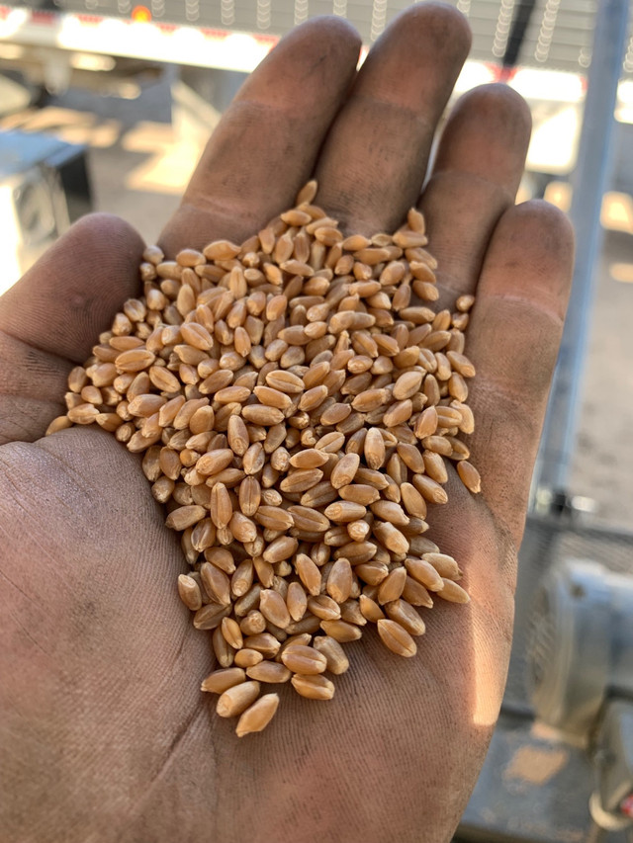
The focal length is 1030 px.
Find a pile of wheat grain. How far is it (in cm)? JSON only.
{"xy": [293, 438], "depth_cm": 17.5}
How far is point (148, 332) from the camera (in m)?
0.19
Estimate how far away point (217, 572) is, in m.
0.16
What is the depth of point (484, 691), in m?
0.15
